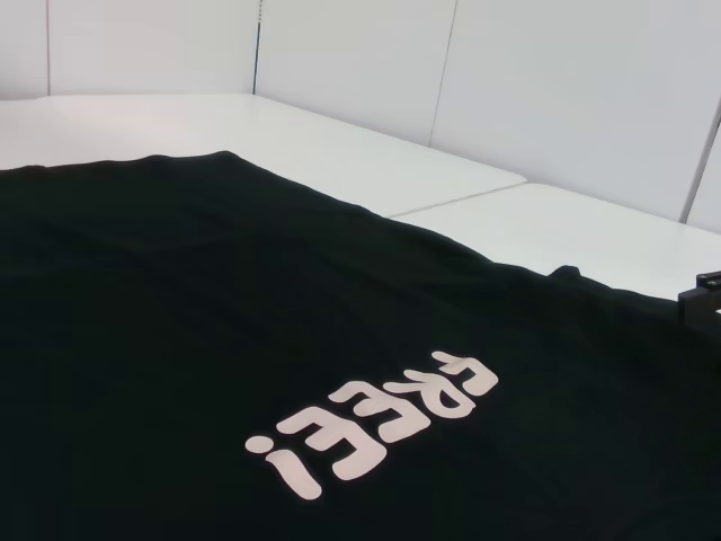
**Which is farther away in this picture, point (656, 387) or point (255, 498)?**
Point (656, 387)

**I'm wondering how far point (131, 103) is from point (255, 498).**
About 82.9 cm

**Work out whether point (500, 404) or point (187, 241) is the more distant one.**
Point (187, 241)

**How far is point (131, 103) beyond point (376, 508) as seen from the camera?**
About 69.6 cm

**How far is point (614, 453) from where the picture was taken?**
About 36.5 cm

